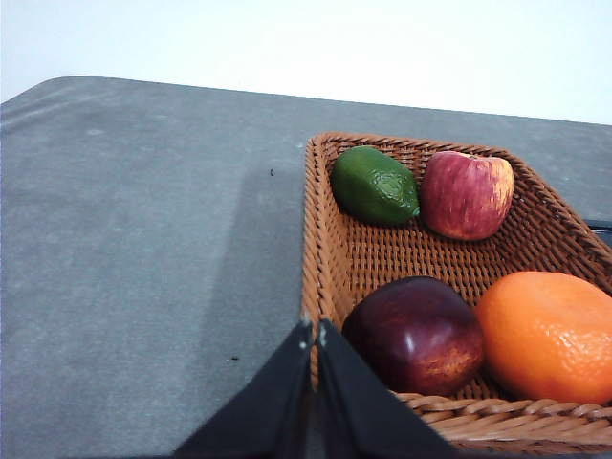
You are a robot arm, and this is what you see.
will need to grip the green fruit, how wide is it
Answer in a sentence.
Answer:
The real-world width of the green fruit is close to 8.0 cm.
